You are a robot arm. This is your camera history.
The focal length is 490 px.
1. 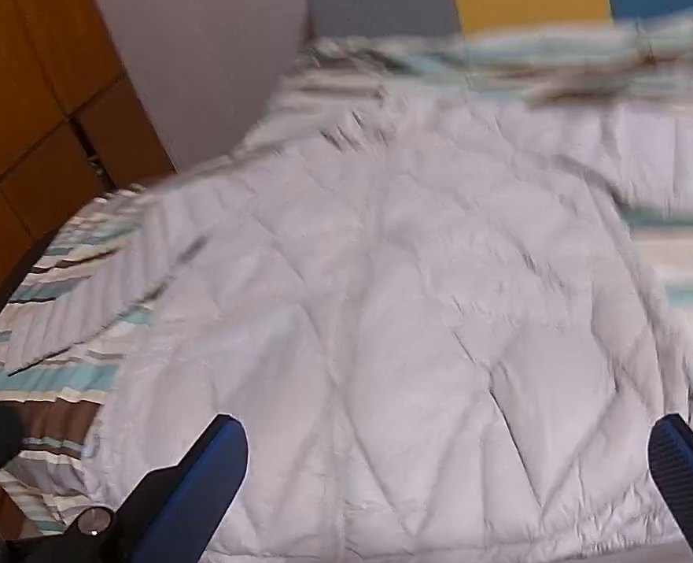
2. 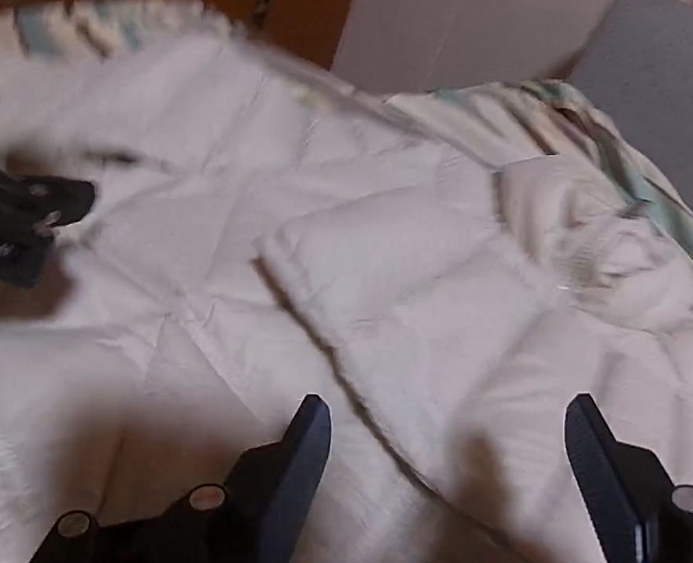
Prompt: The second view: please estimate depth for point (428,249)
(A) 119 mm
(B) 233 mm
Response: (B)

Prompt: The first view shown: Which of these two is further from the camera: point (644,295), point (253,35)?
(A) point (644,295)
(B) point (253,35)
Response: (B)

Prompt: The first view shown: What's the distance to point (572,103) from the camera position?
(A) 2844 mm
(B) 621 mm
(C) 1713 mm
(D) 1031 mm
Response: (B)

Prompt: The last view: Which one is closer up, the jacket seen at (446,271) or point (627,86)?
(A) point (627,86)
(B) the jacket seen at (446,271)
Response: (B)

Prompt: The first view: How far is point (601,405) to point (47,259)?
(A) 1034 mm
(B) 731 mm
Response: (A)

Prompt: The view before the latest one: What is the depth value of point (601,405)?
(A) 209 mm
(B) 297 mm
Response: (B)

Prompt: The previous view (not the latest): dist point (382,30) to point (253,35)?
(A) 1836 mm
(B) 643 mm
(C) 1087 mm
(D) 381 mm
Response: (B)

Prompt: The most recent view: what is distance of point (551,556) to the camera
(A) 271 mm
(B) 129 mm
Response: (B)

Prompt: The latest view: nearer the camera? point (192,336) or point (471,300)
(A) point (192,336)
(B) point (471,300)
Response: (A)

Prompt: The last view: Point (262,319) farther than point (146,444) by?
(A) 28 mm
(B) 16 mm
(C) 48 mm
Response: (C)

